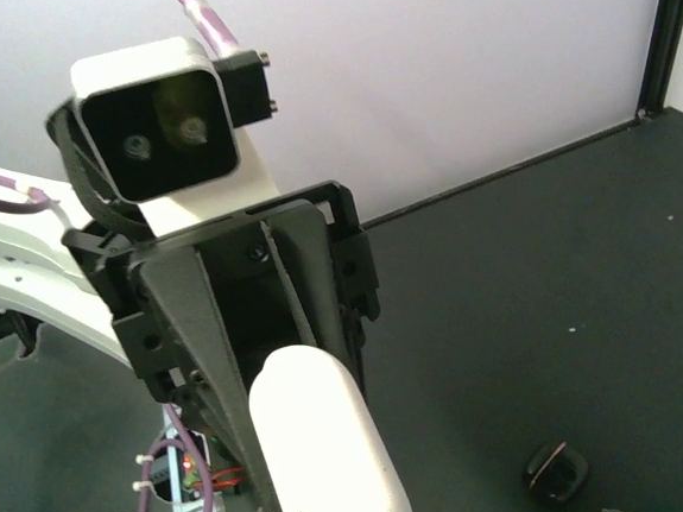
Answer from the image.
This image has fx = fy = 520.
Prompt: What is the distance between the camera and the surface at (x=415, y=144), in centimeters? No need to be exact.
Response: 76

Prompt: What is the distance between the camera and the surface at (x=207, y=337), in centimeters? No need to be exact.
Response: 16

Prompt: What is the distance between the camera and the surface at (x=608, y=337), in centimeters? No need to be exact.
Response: 52

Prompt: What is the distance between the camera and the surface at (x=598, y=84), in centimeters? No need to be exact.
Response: 81

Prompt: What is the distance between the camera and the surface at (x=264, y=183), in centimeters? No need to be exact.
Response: 21

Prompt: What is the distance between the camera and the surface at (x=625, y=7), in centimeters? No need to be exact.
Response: 74

